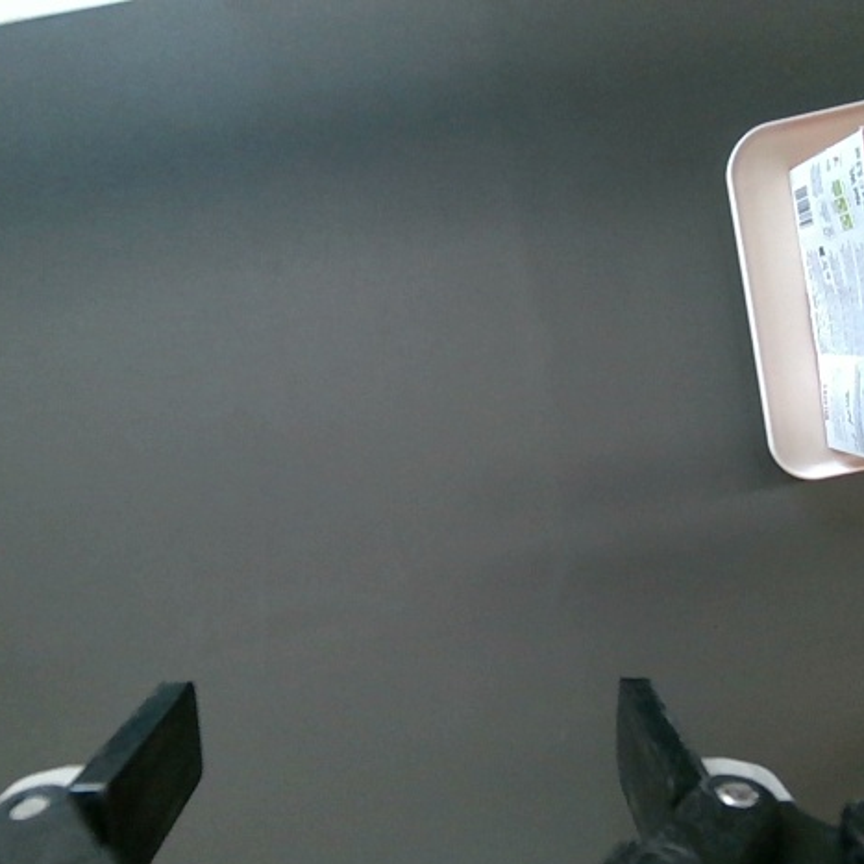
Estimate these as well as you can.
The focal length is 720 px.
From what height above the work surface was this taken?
557 millimetres.
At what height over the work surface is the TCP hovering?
402 millimetres.
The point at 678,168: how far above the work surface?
0 millimetres.
